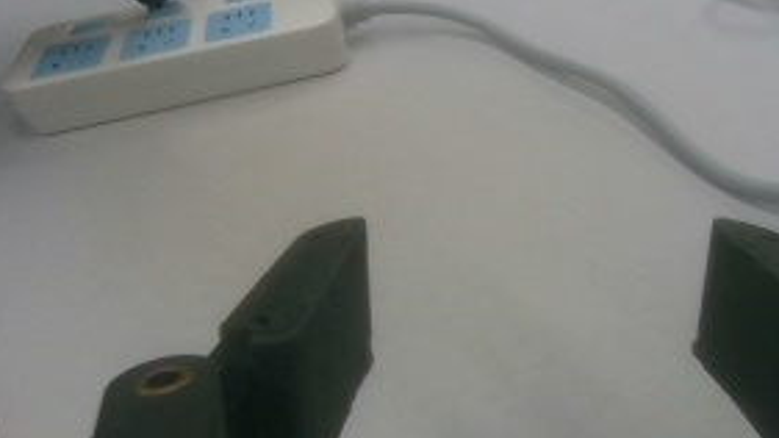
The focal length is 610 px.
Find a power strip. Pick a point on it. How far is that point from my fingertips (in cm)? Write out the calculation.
Where the fingertips would meet: pixel (531, 253), depth: about 11.2 cm
Power strip: pixel (120, 65), depth: about 29.0 cm
Ahead = object depth - fingertip depth = 29.0 - 11.2 = 17.8 cm
Right of the fingertips: about -18.5 cm
Down from the fingertips: about -8.1 cm
Distance = sqrt(ahead^2 + right^2 + down^2) = sqrt(17.8^2 + (-18.5)^2 + (-8.1)^2) = 26.9 cm
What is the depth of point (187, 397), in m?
0.063
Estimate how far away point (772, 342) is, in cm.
8.5
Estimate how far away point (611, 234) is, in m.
0.229
